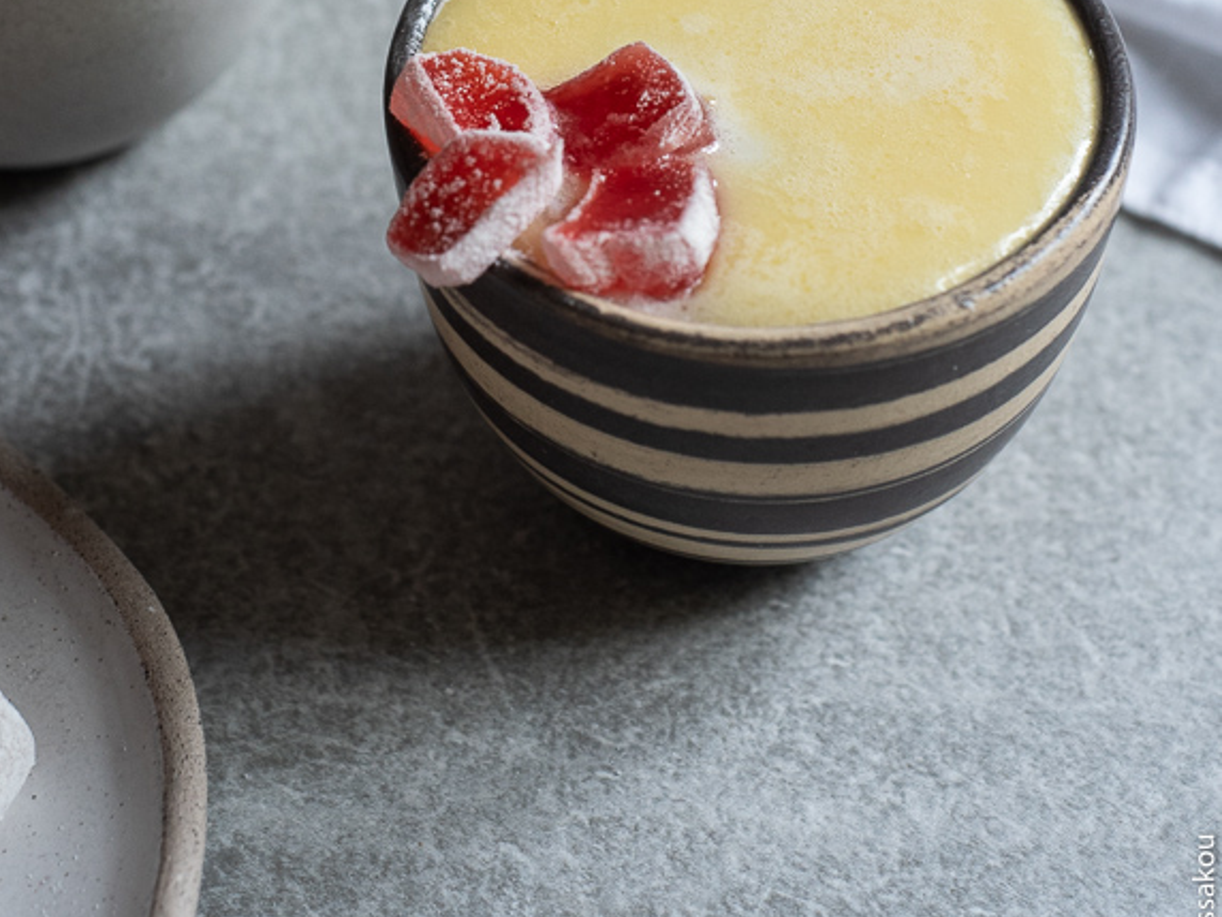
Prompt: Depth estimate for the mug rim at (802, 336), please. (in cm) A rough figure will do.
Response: ~38 cm

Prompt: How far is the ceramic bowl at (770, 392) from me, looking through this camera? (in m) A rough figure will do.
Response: ~0.39 m

